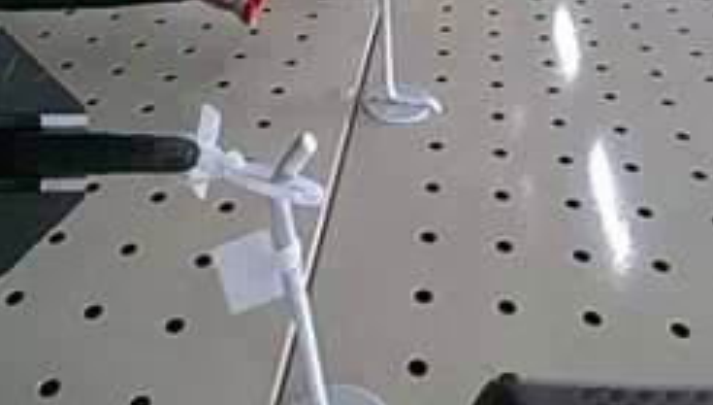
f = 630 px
The spot at pixel 53,339 and the spot at pixel 583,129: how much farther off is the second one? 9.7 cm
what depth is the spot at pixel 609,234 at 25.2 cm
For this image, determine the depth of the spot at pixel 164,368. 20.1 cm
How far from the camera would you say the spot at pixel 129,106 is? 30.2 cm
Order the spot at pixel 612,208 and the spot at pixel 627,80 by distance to the camera: which is closest? The spot at pixel 612,208
Estimate the true distance between the spot at pixel 612,208 and the spot at pixel 53,339. 21.6 cm
Distance from the spot at pixel 627,80 to the spot at pixel 164,368? 27.4 cm
